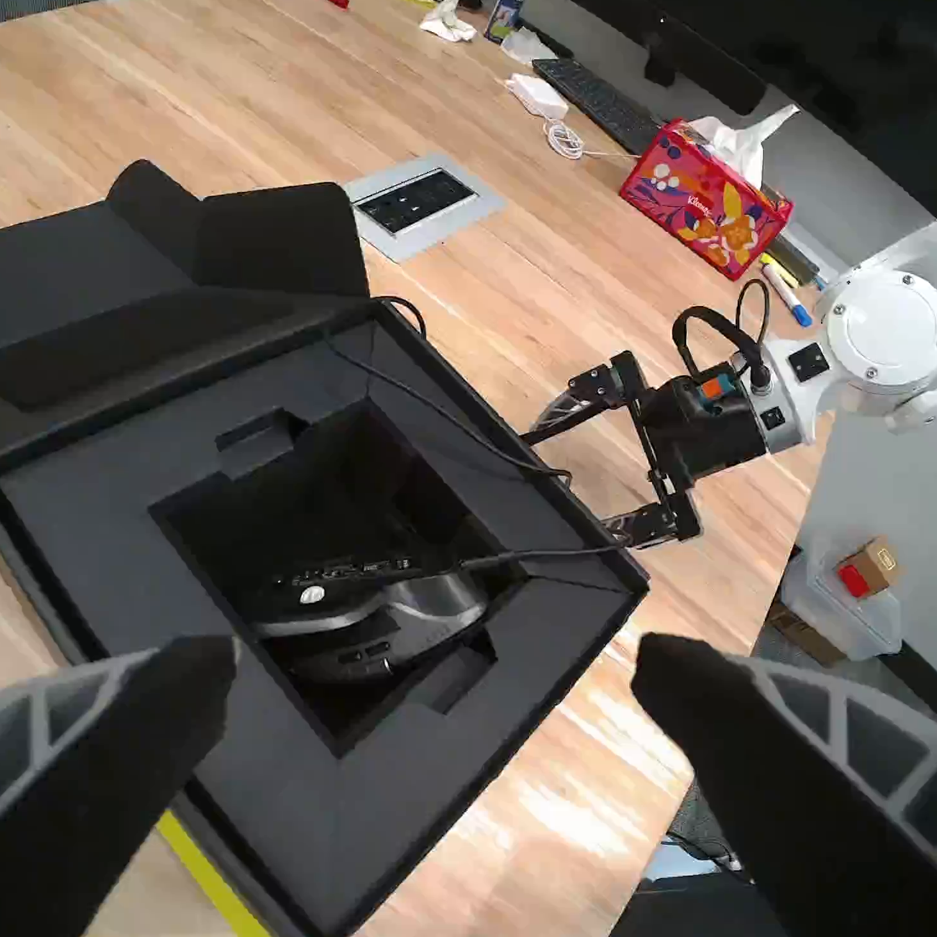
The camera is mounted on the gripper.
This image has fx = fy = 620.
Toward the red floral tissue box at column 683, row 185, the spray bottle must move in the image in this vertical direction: down.
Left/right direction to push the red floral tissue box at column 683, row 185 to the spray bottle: left.
